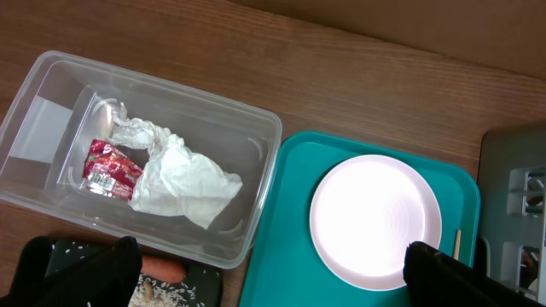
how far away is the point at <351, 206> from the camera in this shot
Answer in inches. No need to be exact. 16 in
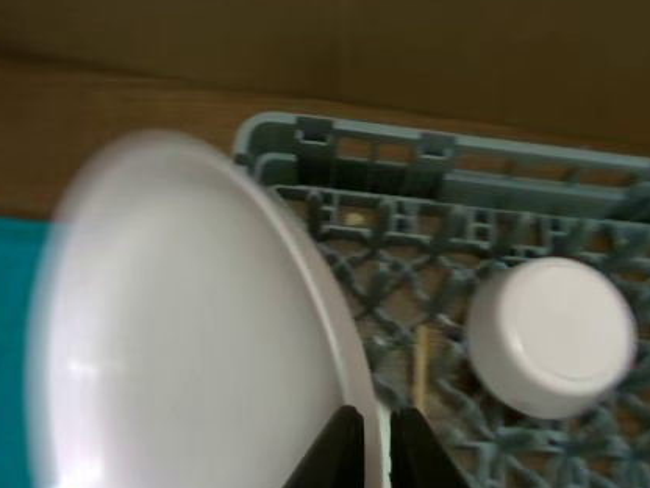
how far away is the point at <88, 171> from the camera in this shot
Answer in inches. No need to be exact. 19 in
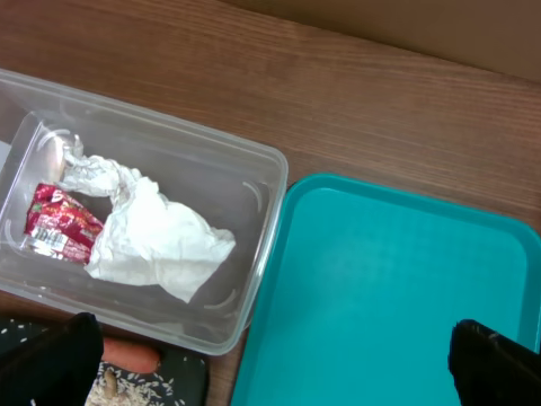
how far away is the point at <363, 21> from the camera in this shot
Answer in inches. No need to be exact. 17 in
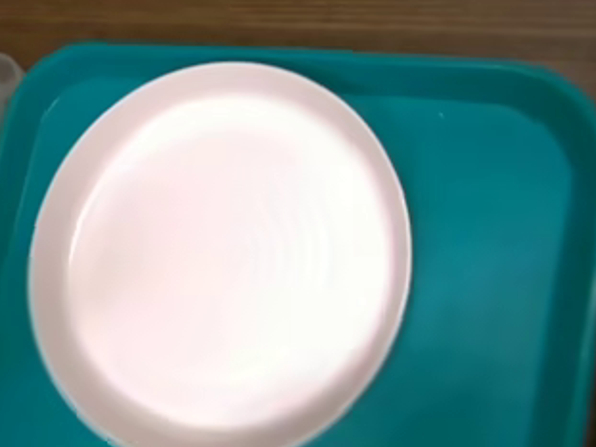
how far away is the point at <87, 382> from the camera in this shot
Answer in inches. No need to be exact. 11 in
